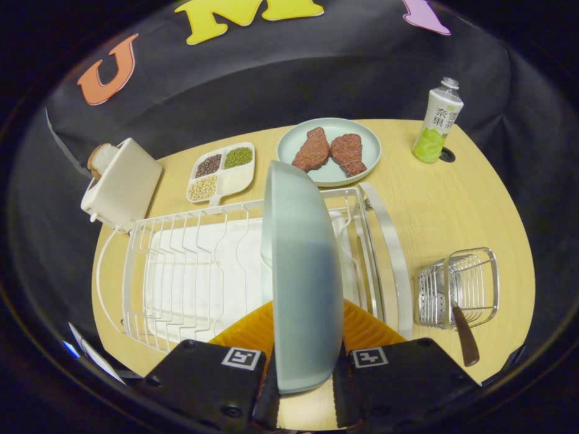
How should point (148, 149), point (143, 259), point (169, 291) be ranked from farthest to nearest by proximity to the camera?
1. point (148, 149)
2. point (143, 259)
3. point (169, 291)

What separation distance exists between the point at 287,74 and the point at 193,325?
26.04 inches

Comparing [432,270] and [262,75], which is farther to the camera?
[262,75]

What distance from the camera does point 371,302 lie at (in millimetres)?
232

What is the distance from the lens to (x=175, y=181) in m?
0.465

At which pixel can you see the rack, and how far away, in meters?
(185,283), 0.299 meters

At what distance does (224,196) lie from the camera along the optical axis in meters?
0.377

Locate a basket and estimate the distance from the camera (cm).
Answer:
[457, 289], 19.0 cm

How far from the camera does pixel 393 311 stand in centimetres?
22.4

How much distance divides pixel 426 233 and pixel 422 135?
0.219 metres

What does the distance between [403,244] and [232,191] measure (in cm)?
33.1

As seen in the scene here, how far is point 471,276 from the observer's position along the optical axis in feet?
0.623

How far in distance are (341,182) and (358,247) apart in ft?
0.429

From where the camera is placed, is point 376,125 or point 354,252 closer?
point 354,252

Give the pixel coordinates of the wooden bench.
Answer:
(439, 208)

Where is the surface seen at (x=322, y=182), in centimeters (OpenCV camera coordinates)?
(5.6, -6.9, 33.9)

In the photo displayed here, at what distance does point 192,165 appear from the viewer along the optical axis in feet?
1.600

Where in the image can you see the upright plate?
(303, 276)

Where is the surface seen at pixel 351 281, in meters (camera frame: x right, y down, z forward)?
(0.086, 0.103, 0.256)

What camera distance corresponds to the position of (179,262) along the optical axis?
322mm

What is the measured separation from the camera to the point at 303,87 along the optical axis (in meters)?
0.430
